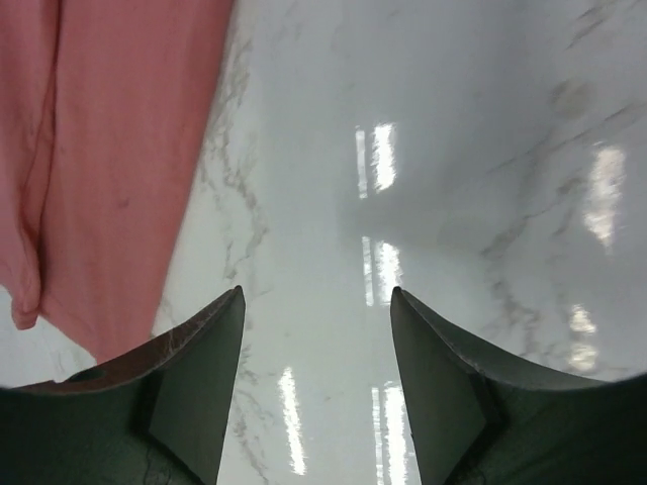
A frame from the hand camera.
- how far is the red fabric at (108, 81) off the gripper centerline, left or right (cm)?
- Left 12.0 cm
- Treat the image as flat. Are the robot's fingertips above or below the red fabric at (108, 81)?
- Below
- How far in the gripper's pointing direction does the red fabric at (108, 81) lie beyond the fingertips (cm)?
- 13.8 cm
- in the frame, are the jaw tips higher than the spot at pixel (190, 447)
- Yes
